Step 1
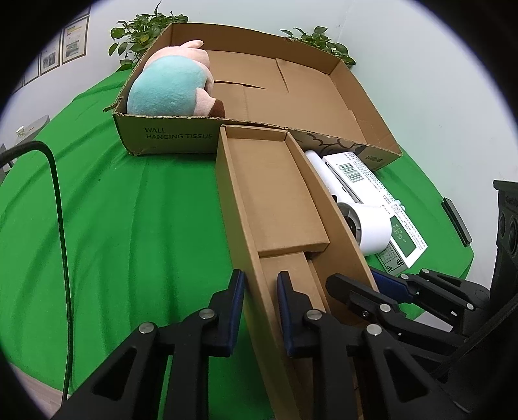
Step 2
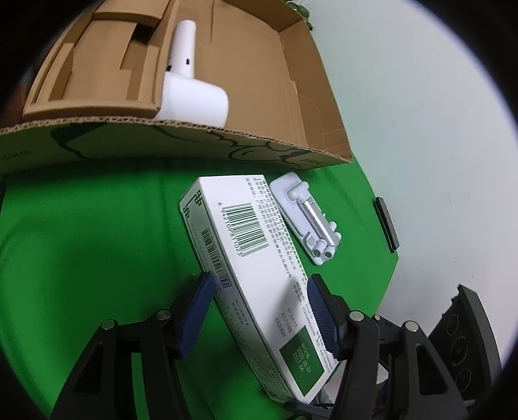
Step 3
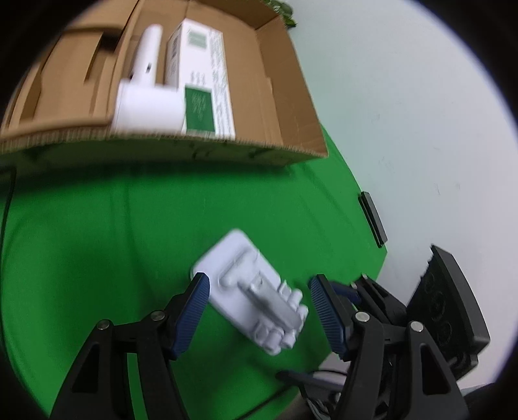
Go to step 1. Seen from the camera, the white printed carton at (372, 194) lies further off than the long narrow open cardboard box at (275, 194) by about 0.061 metres.
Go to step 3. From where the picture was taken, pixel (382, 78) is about 0.447 metres away.
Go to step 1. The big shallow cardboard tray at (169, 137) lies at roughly 0.187 metres from the camera.
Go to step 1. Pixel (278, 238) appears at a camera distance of 0.147 metres.
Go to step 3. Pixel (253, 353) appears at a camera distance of 0.150 metres.
